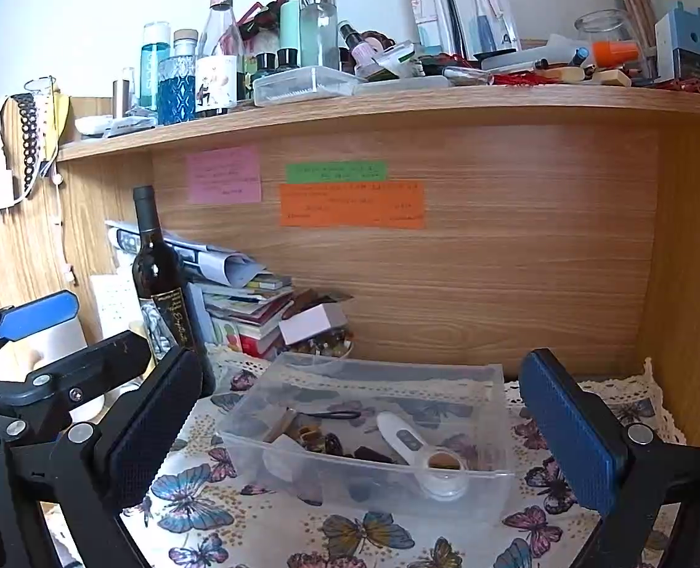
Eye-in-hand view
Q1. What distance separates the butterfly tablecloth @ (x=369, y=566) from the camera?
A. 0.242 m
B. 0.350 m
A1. A.

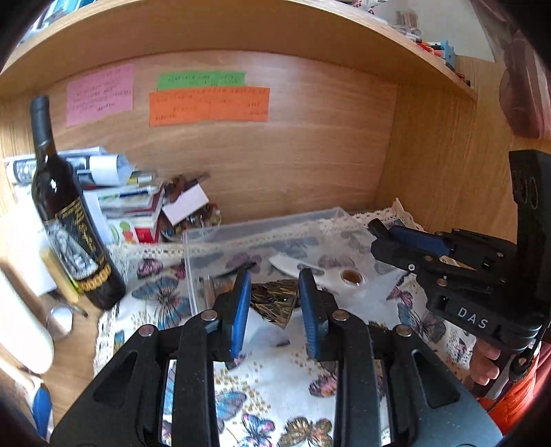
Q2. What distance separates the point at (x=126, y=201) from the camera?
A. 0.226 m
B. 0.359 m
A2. A.

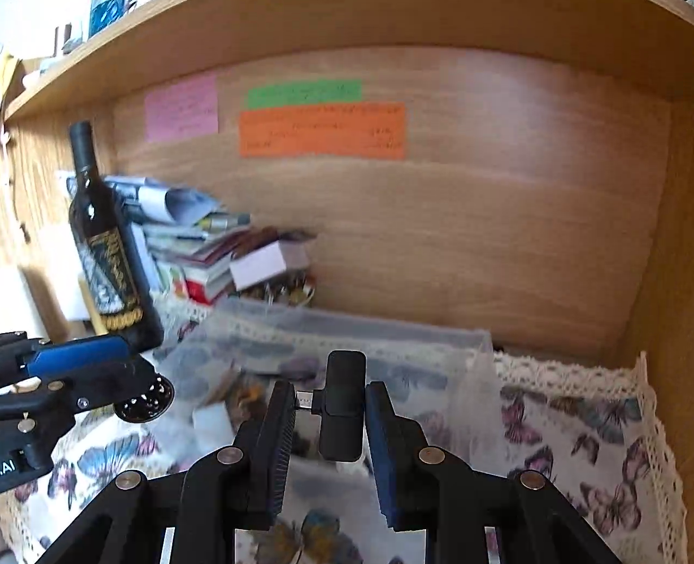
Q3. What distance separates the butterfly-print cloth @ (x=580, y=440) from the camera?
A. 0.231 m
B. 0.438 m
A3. A.

